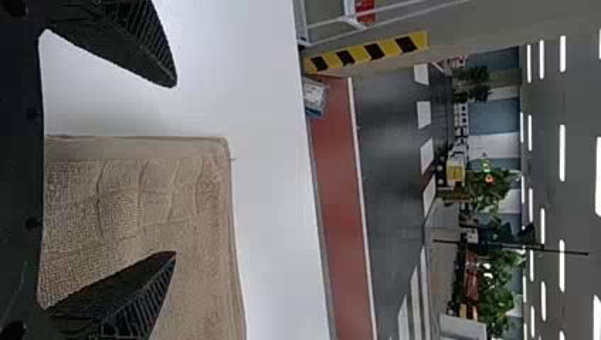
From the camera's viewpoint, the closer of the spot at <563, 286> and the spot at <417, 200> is the spot at <417, 200>.
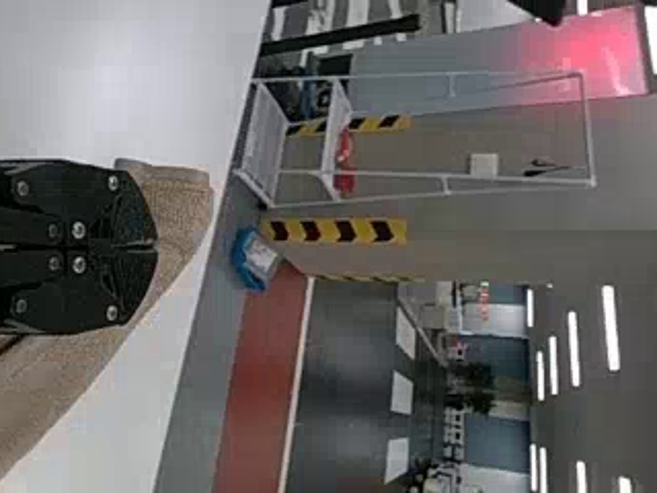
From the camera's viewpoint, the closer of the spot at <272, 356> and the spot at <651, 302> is the spot at <272, 356>.
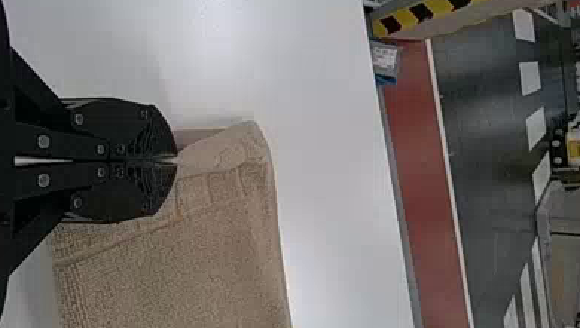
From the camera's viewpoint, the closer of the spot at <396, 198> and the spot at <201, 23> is the spot at <201, 23>.
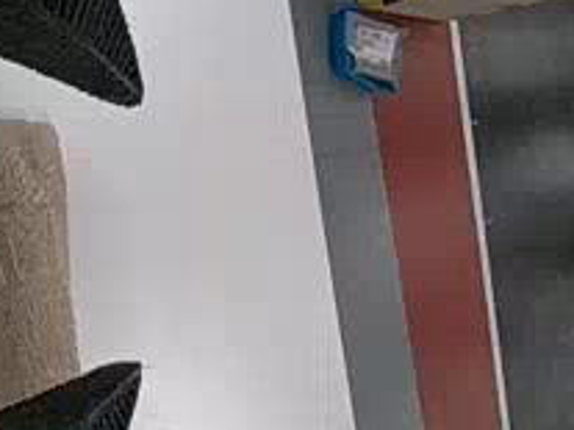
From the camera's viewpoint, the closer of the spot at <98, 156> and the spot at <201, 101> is the spot at <98, 156>.
